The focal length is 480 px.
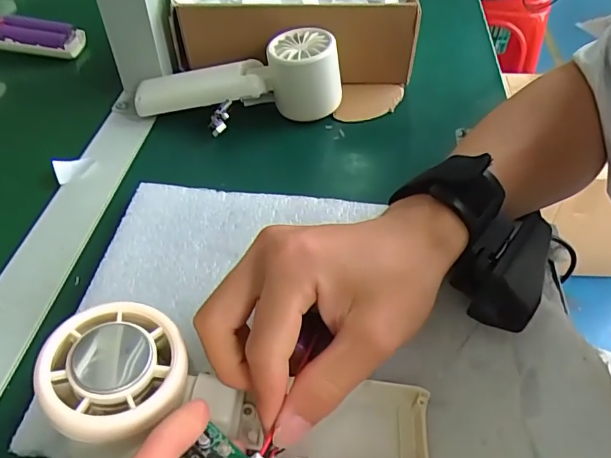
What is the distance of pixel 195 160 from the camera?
1.273 ft

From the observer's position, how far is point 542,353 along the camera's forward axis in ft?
0.82

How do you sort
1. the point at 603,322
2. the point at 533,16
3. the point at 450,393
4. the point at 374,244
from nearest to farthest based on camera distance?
1. the point at 374,244
2. the point at 450,393
3. the point at 603,322
4. the point at 533,16

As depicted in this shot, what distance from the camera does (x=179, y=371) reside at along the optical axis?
19.0 cm

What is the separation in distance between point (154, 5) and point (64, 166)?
0.14 m

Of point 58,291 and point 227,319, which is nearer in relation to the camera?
point 227,319

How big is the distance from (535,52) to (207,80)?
1.35 meters

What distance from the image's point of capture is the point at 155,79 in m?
0.40

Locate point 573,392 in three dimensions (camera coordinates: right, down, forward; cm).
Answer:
(13.2, 8.1, 23.6)

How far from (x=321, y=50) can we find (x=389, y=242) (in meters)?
0.20

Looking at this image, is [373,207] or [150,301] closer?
[150,301]

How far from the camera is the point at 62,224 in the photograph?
0.32m

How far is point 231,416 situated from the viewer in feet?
0.66

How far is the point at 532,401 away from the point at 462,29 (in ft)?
1.27

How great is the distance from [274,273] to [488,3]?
53.87 inches

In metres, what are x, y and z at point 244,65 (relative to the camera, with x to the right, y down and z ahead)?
(-0.049, -0.133, 0.389)

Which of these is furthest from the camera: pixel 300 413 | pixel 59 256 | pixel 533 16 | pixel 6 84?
pixel 533 16

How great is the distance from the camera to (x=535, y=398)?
0.773 feet

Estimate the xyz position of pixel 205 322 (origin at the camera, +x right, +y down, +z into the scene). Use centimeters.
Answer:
(-4.1, 3.9, 19.7)

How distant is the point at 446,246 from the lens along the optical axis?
0.742ft

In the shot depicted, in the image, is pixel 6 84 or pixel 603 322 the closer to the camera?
pixel 6 84

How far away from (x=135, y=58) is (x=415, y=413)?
13.69 inches

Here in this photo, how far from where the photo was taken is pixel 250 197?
1.059ft
